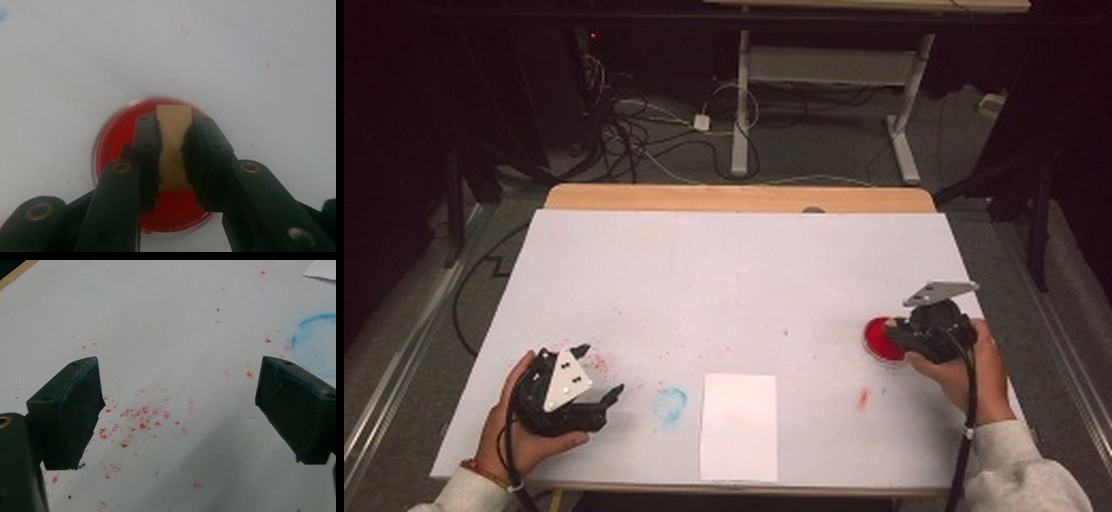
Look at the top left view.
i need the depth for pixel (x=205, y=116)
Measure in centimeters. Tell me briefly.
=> I'd say 10.4 centimeters.
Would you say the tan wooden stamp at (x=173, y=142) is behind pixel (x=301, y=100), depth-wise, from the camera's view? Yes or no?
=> no
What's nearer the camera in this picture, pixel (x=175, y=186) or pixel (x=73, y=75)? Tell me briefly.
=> Pixel (x=175, y=186) is the nearer one.
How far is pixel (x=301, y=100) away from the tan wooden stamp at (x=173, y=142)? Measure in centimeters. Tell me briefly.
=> I'd say 13.1 centimeters.
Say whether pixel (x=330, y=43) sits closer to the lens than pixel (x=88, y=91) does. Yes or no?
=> no
